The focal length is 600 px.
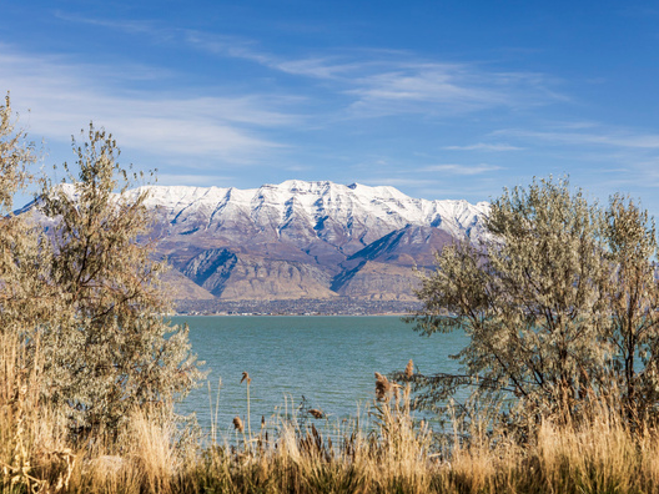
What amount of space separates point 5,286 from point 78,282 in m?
2.52

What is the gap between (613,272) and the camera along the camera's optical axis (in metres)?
16.7

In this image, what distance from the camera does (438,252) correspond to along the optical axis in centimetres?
2202

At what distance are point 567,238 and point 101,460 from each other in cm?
1494

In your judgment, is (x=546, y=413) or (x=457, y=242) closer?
(x=546, y=413)

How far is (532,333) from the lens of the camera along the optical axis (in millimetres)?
17475

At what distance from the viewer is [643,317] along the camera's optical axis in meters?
15.2

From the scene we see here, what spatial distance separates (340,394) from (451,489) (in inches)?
1913

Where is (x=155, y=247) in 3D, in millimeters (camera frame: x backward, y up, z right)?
(-19872, -21, -5729)

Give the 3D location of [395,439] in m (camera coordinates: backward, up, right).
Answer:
(-7.68, -2.45, 0.83)

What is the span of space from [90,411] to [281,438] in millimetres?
12980

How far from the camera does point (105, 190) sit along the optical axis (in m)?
19.4

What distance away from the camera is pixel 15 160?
1645 cm

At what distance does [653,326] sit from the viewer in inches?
577

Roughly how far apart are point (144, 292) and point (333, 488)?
13.8 meters

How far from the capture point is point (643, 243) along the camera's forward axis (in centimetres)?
1568

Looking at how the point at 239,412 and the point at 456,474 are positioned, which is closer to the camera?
the point at 456,474

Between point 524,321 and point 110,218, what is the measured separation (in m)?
13.3

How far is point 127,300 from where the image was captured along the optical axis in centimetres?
1935

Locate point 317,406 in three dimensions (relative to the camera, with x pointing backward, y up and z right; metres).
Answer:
(-45.75, -12.04, -0.90)

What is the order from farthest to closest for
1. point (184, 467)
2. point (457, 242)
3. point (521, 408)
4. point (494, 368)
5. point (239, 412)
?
point (239, 412), point (457, 242), point (494, 368), point (521, 408), point (184, 467)

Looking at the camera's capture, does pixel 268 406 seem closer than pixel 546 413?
No

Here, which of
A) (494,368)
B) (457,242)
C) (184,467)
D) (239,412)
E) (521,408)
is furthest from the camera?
(239,412)
